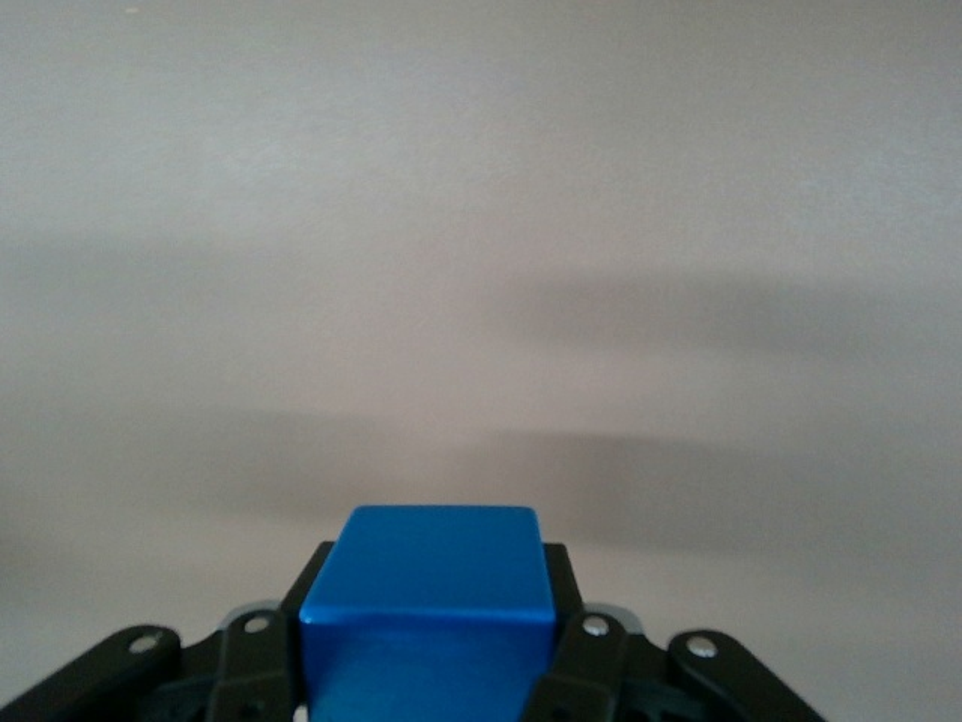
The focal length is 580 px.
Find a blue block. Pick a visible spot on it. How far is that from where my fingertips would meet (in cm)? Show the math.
Where the fingertips would meet: pixel (446, 575), depth ≈ 16.4 cm
Blue block: pixel (429, 608), depth ≈ 11.3 cm
Ahead = object depth − fingertip depth = 11.3 − 16.4 = -5.1 cm
Right of the fingertips ≈ 0.0 cm
Down from the fingertips ≈ -1.2 cm
Straight-line distance = √(ahead² + right² + down²) = √((-5.1)² + 0.0² + (-1.2)²) = 5.2 cm
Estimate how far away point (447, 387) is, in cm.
27.0
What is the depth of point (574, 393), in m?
0.267
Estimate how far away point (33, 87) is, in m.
0.251
